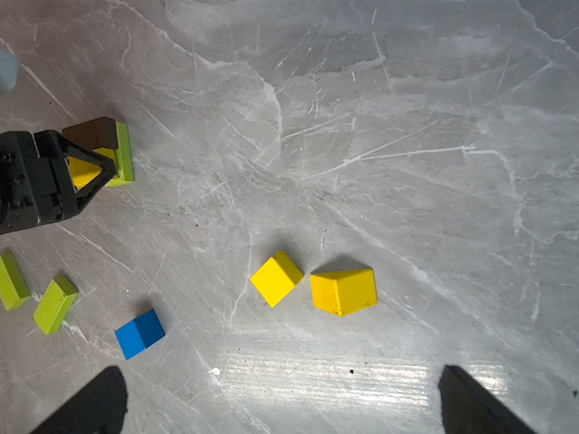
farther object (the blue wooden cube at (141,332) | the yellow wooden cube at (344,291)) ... The blue wooden cube
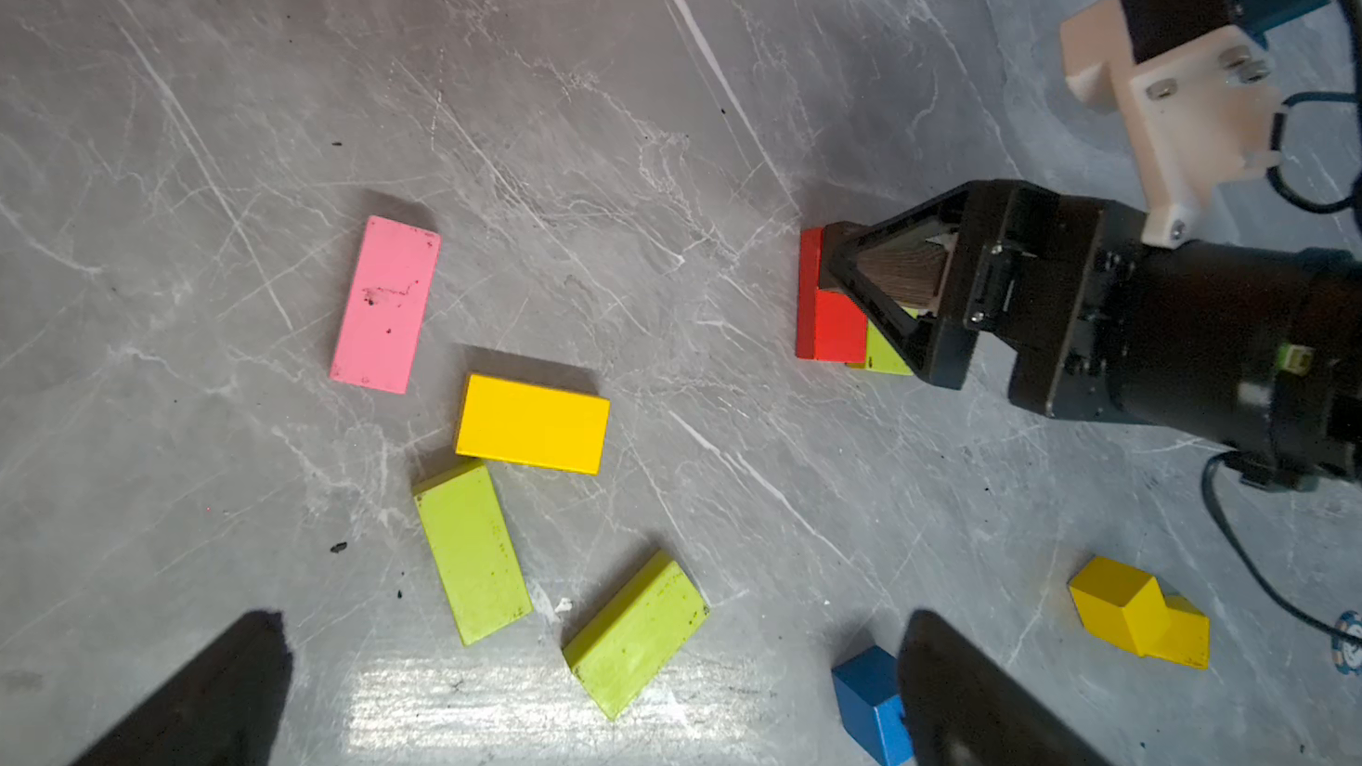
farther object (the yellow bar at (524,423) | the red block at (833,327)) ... The red block
